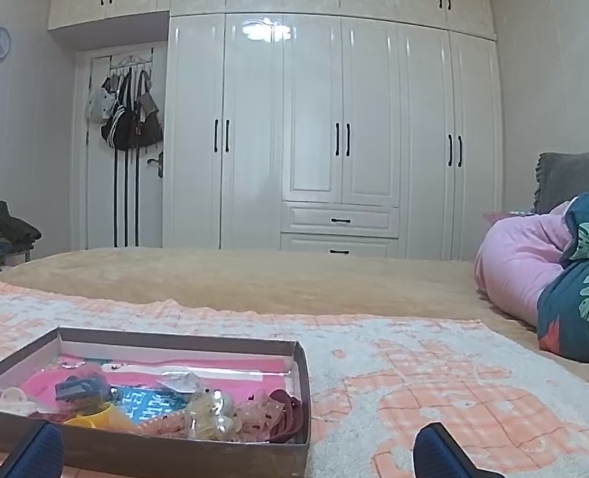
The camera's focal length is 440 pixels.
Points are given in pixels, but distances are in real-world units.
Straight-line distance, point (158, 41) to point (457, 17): 2.34 m.
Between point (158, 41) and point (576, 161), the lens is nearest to point (576, 161).
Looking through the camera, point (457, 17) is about 2.80 m away.
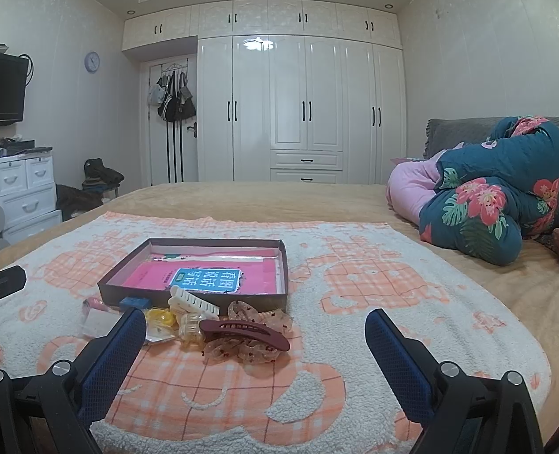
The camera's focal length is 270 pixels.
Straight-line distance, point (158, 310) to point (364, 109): 2.99 m.
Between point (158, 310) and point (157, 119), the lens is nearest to point (158, 310).
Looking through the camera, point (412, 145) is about 2.69 m away.
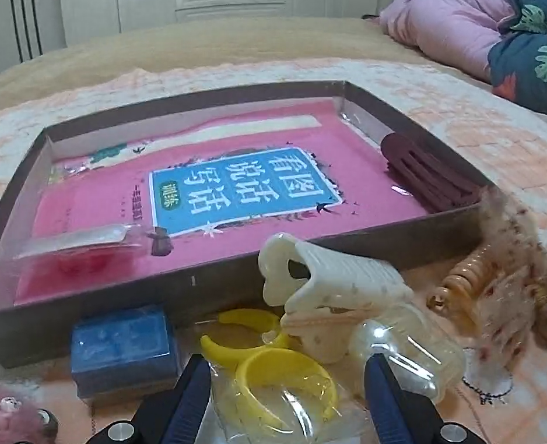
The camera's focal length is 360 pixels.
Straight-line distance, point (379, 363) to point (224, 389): 0.05 m.
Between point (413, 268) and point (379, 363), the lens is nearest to point (379, 363).
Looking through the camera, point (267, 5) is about 2.32 m away.
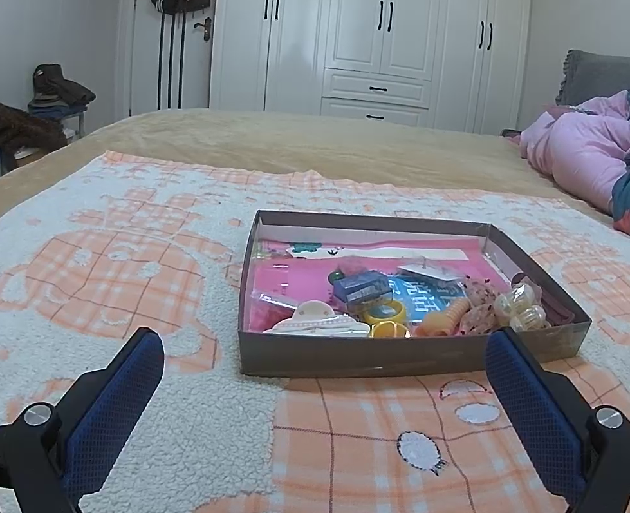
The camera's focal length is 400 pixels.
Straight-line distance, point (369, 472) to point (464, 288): 0.22 m.
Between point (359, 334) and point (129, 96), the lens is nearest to point (359, 334).
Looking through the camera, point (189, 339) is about 0.29 m away.
